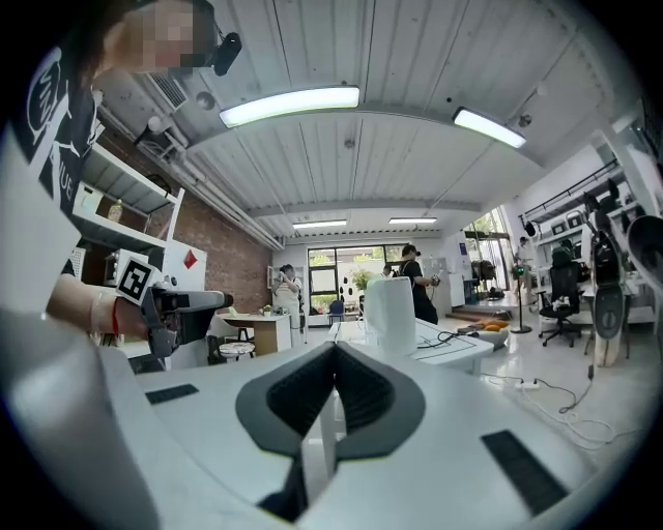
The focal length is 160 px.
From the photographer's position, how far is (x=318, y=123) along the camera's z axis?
1.455m

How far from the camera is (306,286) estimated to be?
4635 mm

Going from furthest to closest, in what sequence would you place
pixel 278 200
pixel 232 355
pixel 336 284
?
pixel 336 284, pixel 278 200, pixel 232 355

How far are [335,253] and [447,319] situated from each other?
3789mm

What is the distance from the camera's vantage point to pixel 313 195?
114.14 inches

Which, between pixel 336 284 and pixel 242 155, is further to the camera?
pixel 336 284

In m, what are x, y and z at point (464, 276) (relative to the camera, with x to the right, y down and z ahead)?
(4.208, 0.392, 4.178)

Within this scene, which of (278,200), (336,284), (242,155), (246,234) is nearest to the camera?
(242,155)

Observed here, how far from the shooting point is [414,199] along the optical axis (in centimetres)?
307.1

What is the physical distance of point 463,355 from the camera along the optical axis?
13.76 inches

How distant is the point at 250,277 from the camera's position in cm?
352.6

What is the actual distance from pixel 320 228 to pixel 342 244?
0.864m

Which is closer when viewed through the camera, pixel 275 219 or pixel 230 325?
pixel 230 325

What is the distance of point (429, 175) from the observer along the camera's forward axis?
2.293 m

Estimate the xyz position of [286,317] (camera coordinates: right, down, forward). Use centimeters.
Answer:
(-68.4, 75.5, 212.6)

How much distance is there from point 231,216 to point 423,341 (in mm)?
3412

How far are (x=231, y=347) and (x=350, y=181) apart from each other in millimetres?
2997

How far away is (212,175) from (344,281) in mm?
4041

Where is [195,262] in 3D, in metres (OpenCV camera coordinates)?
(-1.509, -0.026, 1.371)

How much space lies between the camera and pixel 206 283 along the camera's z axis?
213.6 centimetres

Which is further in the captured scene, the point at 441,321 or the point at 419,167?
the point at 441,321

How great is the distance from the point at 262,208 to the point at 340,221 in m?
1.736

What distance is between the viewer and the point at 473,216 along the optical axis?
328.6cm
